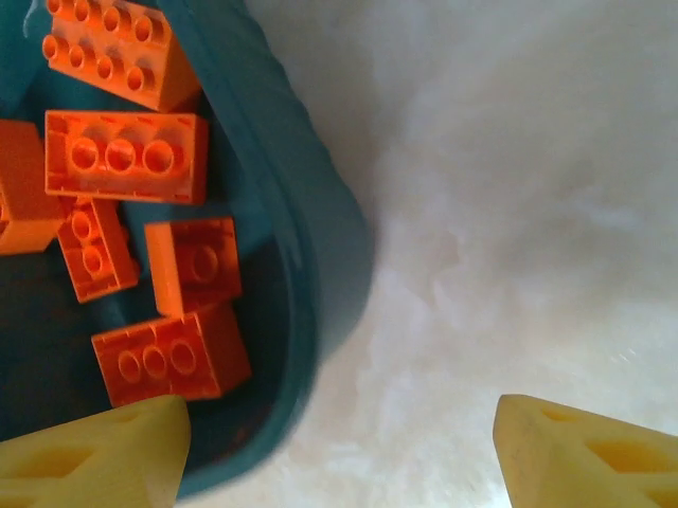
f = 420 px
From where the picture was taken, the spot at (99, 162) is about 155 mm away.
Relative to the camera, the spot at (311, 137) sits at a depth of 130 mm.
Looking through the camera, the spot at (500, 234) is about 123 mm away.
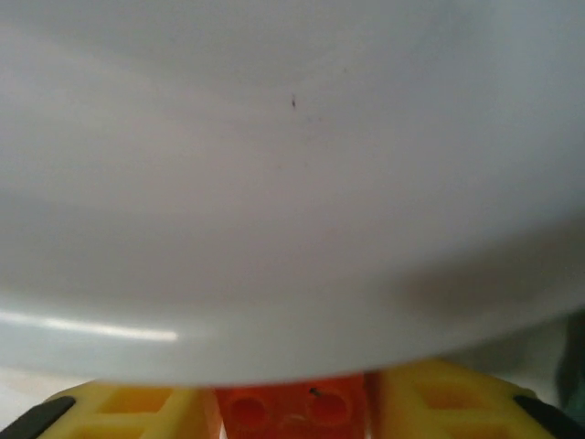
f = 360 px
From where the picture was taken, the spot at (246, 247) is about 87 mm away.
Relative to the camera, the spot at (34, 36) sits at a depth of 75 mm.
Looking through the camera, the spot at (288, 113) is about 77 mm away.
